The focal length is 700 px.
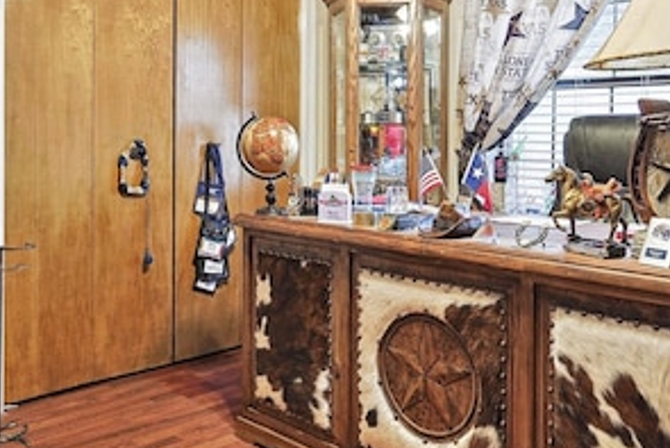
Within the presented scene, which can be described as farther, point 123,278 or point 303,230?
point 123,278

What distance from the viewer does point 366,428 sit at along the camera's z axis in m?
2.41

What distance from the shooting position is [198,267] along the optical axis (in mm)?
3642

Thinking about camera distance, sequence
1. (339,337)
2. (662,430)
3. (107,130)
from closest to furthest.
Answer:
1. (662,430)
2. (339,337)
3. (107,130)

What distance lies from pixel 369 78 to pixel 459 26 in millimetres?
616

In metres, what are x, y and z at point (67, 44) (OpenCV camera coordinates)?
(-1.22, -0.82, 3.11)

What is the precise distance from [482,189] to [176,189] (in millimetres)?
1736

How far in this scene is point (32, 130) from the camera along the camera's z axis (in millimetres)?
3065

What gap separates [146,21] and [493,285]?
2271 mm

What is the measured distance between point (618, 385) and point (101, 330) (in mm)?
2439

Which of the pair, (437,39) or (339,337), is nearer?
(339,337)

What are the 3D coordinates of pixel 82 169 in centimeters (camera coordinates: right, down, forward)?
(-117, -26, 326)

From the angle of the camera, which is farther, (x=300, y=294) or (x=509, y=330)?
(x=300, y=294)

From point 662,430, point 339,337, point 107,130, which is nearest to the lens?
point 662,430

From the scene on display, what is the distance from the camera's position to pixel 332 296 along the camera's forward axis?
244 cm

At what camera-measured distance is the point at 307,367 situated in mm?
2588

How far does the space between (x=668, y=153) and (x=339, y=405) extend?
1344mm

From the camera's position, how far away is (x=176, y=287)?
3.70 meters

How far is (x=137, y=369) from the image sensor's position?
360cm

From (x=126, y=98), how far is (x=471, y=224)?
1.95m

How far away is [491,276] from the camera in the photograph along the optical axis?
2.01m

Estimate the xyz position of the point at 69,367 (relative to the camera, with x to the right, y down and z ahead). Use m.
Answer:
(-1.22, 0.64, 3.33)

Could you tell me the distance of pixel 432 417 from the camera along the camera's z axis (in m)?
2.22
